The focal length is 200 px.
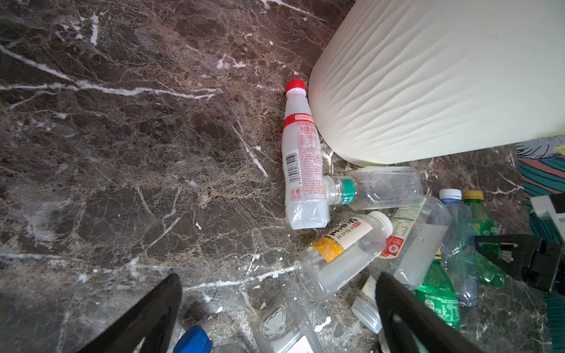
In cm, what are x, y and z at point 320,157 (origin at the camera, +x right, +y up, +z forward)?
(5.7, 1.7, 26.2)

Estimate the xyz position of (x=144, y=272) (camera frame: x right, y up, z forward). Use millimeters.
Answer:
(-145, -104, 215)

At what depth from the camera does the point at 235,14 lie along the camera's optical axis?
316 millimetres

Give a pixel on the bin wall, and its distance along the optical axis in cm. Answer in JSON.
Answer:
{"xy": [427, 92], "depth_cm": 17.7}

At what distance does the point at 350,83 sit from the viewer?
0.240 m

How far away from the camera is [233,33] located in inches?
12.13

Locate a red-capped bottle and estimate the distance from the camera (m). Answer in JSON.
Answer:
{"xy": [302, 158], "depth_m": 0.249}

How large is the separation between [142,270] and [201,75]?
0.785 ft

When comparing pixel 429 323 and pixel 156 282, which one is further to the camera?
pixel 156 282

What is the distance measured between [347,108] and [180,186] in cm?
23.1

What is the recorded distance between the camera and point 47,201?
0.195 m

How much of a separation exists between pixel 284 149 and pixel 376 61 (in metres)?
0.138

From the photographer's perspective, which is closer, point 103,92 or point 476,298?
point 103,92

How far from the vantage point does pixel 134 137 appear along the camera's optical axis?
23.5 centimetres

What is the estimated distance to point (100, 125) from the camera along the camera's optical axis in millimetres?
223

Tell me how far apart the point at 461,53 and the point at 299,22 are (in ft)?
0.959

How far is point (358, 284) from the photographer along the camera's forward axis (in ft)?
1.010

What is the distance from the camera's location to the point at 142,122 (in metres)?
0.241

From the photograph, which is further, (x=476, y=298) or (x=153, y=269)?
(x=476, y=298)
